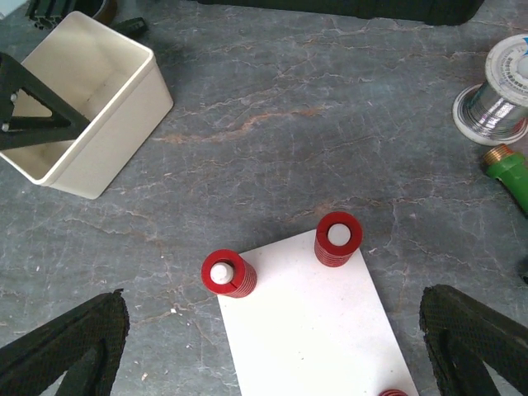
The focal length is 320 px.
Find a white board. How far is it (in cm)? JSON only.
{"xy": [310, 334], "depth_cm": 24.0}
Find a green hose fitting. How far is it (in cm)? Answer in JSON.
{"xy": [506, 167], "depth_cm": 25.0}
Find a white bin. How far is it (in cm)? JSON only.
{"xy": [107, 74], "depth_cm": 34.7}
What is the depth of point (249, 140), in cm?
31.1
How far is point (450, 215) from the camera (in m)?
0.27
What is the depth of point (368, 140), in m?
0.30
